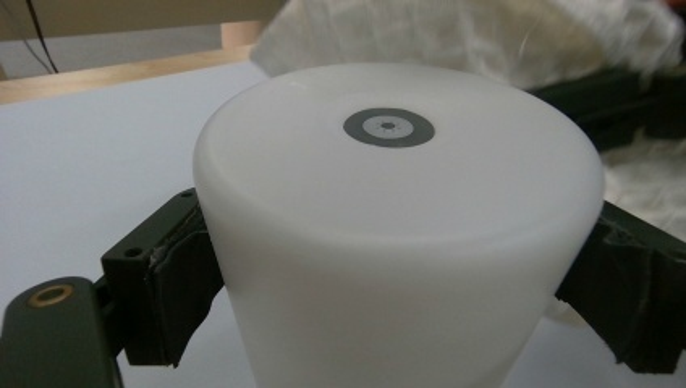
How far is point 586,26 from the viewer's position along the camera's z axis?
0.105 meters

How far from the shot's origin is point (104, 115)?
292 millimetres

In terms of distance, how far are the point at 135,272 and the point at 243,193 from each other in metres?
0.029

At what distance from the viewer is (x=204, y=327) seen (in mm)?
165

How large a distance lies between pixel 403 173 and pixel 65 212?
9.00 inches

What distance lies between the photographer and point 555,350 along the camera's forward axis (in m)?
0.182

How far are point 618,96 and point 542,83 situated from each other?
21 millimetres

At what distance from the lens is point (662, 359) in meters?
0.067

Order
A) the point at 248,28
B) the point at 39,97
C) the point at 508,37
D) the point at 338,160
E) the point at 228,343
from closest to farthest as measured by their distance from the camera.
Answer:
the point at 338,160 → the point at 508,37 → the point at 228,343 → the point at 39,97 → the point at 248,28

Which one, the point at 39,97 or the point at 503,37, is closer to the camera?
the point at 503,37

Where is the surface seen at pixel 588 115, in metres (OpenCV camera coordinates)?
(0.076, -0.024, 0.107)

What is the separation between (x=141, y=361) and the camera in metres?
0.072

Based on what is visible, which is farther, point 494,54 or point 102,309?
point 494,54

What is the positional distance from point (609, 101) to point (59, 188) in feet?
0.938

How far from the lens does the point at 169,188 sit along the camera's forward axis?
0.768ft

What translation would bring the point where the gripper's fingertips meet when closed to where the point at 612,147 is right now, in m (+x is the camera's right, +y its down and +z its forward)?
(0.078, -0.021, 0.001)

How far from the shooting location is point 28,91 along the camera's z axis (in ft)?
1.098

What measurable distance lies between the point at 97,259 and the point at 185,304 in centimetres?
14.5

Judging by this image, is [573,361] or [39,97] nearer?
[573,361]

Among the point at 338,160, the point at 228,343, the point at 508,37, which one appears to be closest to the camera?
the point at 338,160

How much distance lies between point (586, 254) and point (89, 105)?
14.32 inches

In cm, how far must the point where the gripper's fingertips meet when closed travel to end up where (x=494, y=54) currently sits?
6.9

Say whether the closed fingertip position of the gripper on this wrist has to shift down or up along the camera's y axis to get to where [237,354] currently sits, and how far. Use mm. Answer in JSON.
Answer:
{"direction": "down", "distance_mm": 67}

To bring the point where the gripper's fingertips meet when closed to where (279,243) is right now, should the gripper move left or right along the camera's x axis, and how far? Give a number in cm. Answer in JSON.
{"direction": "left", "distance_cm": 2.0}

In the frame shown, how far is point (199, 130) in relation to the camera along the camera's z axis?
294mm

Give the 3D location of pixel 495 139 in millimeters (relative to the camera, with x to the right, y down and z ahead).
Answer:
(31, -11, 69)

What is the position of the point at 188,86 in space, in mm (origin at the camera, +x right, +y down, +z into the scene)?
(-154, -108, 353)
